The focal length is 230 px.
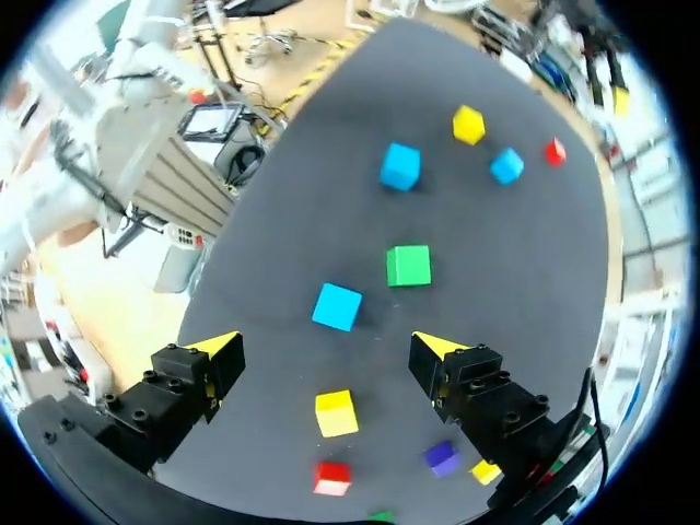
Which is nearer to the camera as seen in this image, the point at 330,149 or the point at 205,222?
the point at 330,149

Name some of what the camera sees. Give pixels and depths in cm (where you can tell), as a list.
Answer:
- yellow cube (336,413): 15.1 cm
- purple cube (440,457)
- green cube (409,265): 17.2 cm
- red cube (331,478)

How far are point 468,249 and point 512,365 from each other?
6.03 inches

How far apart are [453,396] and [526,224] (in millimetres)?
262

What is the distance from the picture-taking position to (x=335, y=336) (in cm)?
19.0

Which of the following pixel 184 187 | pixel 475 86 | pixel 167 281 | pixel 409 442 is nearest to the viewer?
pixel 409 442

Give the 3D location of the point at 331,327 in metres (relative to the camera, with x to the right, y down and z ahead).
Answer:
(-0.003, 0.062, 0.192)

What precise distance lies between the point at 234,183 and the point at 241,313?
31.60 inches

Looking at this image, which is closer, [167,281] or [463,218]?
[463,218]

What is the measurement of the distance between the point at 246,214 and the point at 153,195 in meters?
0.316

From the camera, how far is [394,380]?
0.607 feet

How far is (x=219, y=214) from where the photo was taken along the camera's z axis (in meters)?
0.635

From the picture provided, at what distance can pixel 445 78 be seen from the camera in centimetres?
24.6

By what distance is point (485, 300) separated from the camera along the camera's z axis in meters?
0.198

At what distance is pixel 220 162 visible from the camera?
2.368 ft

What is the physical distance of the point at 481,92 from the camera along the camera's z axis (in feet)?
0.805

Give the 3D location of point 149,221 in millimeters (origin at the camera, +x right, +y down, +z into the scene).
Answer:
(-697, -126, 653)

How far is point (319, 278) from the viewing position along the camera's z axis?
0.198 metres
